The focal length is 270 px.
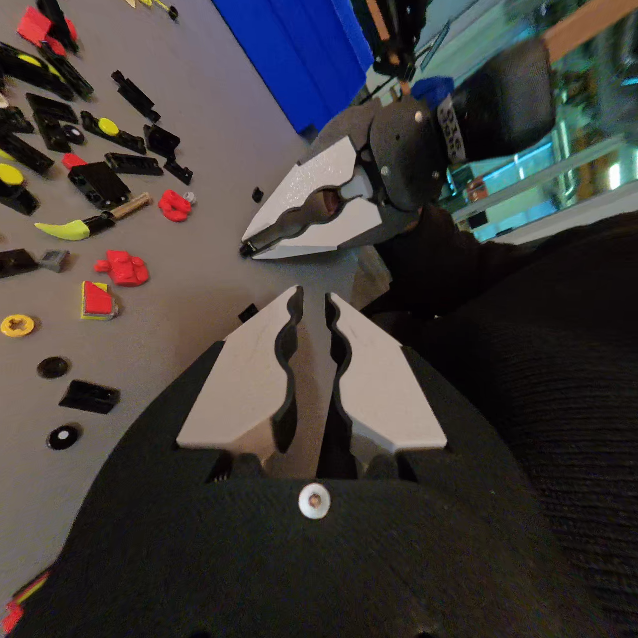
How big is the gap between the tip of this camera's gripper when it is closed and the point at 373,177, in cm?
11.3

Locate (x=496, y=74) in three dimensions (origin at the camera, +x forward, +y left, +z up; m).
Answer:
(0.117, -0.078, 0.107)

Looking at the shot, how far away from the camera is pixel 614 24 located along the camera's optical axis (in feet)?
7.898

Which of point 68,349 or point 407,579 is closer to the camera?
point 407,579

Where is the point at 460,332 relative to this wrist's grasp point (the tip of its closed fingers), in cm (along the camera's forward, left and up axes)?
(9.7, -13.2, -2.7)

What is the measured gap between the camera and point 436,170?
201mm

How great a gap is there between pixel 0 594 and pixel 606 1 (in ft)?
10.598

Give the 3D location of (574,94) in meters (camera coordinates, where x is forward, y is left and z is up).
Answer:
(3.654, -3.482, 3.069)

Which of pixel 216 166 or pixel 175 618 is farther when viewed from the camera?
pixel 216 166

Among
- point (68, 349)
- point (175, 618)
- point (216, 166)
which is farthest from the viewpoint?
point (216, 166)

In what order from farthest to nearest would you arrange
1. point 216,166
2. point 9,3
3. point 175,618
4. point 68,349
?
point 216,166 → point 9,3 → point 68,349 → point 175,618

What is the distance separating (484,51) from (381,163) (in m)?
5.908

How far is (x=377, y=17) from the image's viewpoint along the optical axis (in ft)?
3.680

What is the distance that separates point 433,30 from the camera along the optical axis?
13.993 ft

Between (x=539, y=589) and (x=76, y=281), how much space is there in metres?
0.165

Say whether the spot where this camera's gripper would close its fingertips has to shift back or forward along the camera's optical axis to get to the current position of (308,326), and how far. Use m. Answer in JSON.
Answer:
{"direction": "forward", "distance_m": 0.087}

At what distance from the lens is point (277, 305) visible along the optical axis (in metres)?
0.116

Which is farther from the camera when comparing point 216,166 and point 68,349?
point 216,166

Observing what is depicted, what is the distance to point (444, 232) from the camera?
0.331m

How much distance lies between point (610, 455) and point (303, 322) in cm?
20.0

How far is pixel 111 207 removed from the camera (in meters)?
0.132

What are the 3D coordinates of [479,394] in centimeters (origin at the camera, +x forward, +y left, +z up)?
(19.8, -11.9, -5.6)

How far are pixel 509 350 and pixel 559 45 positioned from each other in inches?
115.30

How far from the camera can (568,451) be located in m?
0.144

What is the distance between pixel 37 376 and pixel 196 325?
6.7 centimetres

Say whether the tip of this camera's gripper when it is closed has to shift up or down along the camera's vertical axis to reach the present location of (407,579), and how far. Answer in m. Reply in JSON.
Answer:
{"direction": "down", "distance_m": 0.055}

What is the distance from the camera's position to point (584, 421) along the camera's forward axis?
0.149 m
